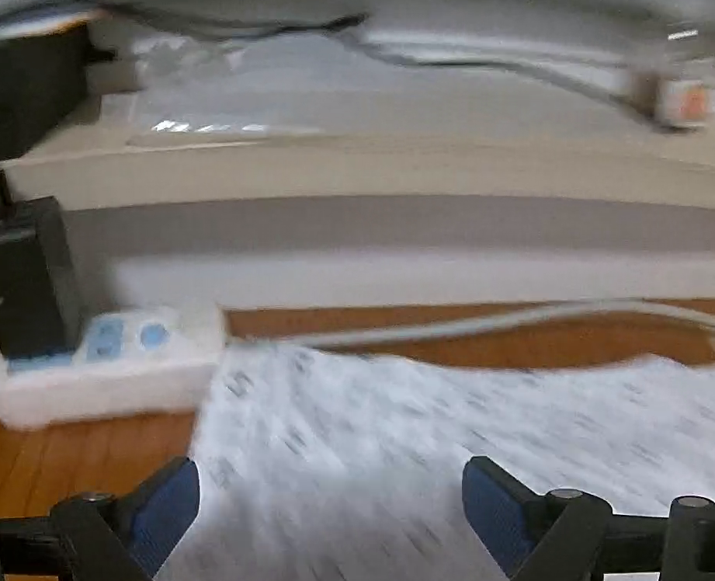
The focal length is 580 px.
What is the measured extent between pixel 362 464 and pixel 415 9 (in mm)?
263

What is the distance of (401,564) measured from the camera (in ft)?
0.650

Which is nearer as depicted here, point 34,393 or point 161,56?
point 34,393

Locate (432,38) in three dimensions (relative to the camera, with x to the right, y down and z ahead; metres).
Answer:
(0.048, -0.158, 0.341)

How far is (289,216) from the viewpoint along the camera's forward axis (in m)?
0.306

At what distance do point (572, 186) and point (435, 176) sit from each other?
0.068m

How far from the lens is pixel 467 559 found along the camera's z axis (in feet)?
0.654

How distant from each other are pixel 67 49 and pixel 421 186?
0.206 meters

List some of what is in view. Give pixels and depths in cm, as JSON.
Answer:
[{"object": "white power strip", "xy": [102, 359], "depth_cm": 25.6}, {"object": "black adapter", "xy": [24, 285], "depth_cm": 22.3}]

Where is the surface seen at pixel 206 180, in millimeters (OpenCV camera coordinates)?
(-65, -48, 246)

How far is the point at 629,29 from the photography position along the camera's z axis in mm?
319

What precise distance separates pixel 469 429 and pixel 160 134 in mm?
198

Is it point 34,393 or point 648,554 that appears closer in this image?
point 648,554

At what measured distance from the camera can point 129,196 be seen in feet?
0.804

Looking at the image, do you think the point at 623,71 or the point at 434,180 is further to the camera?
the point at 623,71

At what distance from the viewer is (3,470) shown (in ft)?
0.741

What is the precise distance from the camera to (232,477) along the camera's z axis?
0.225 metres

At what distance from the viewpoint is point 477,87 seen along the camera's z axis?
1.079ft
